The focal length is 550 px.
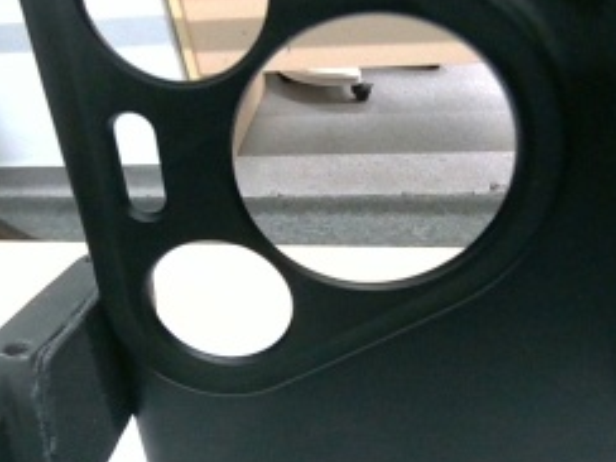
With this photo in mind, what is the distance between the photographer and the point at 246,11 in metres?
1.272

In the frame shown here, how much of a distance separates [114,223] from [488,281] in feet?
0.151

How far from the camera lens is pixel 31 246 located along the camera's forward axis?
17.88 inches

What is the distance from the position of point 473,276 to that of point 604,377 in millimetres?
25

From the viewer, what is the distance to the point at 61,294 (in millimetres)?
77

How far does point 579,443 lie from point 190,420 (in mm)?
57

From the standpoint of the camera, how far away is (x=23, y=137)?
5.095 ft

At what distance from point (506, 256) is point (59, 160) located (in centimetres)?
171.7

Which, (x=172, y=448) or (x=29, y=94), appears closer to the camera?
(x=172, y=448)

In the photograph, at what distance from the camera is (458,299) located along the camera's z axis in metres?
0.068

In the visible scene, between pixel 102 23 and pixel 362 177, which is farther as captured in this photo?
pixel 362 177

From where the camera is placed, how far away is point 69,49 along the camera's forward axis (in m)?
0.058

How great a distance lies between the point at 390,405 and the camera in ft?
0.250

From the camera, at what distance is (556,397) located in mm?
75

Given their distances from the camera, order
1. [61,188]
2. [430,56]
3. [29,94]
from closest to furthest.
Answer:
[430,56], [29,94], [61,188]

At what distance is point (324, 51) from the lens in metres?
1.316

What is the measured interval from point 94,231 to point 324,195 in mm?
1423

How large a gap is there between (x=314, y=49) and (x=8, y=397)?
1330 mm

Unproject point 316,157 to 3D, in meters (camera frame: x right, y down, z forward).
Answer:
(0.027, -0.218, 1.635)

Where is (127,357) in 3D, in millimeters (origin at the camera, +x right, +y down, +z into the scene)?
(-26, 18, 79)

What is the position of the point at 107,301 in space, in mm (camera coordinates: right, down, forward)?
(-27, 9, 73)

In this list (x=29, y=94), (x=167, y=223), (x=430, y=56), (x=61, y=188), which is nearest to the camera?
(x=167, y=223)
